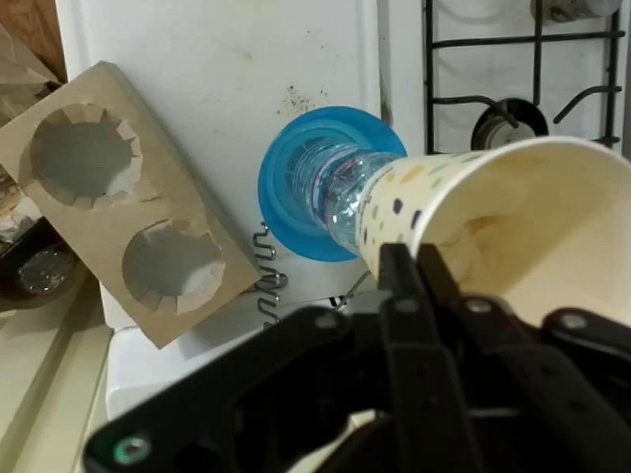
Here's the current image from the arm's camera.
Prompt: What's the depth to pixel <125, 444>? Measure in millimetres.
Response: about 86 mm

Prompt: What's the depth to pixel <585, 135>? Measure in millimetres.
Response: about 678 mm

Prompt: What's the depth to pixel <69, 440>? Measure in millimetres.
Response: about 539 mm

